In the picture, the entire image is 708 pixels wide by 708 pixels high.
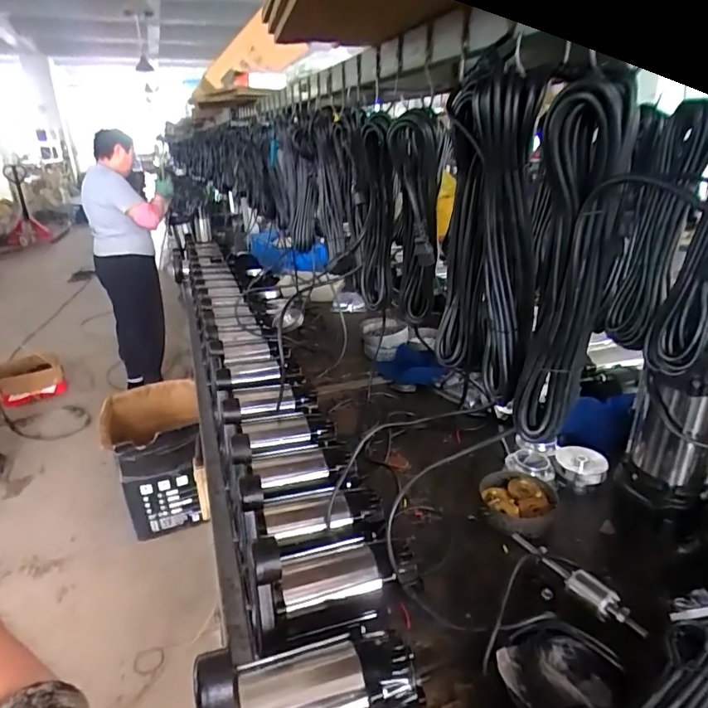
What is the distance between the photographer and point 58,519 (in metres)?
2.06

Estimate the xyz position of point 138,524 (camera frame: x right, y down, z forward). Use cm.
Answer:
(-81.0, 63.9, 187.7)

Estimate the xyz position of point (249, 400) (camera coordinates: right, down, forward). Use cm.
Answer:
(-23.5, 10.3, 112.3)

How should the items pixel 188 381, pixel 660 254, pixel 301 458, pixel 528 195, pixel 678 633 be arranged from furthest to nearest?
pixel 188 381, pixel 301 458, pixel 660 254, pixel 678 633, pixel 528 195

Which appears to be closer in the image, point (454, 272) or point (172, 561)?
point (454, 272)

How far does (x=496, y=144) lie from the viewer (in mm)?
522

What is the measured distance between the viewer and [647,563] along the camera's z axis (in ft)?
2.68

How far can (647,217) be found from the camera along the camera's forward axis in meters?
0.74

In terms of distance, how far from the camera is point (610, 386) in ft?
3.64

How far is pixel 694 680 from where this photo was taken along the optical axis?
0.53 meters

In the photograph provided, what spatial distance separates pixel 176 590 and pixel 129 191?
180.5cm

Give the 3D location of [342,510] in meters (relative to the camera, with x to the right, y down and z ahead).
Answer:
(-0.018, 0.248, 0.795)

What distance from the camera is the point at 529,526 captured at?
82.8 cm

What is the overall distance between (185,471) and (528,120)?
1.64 metres

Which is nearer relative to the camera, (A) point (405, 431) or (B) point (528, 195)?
(B) point (528, 195)

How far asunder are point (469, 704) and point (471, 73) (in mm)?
742

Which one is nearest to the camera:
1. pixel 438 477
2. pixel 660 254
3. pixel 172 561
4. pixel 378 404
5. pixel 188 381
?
pixel 660 254

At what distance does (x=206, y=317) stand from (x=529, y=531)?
1038mm

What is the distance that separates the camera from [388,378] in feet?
4.42

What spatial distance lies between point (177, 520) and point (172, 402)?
461 millimetres

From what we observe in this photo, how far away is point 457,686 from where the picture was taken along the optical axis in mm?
617

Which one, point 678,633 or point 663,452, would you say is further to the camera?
point 663,452

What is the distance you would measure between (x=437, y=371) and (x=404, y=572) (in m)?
0.69
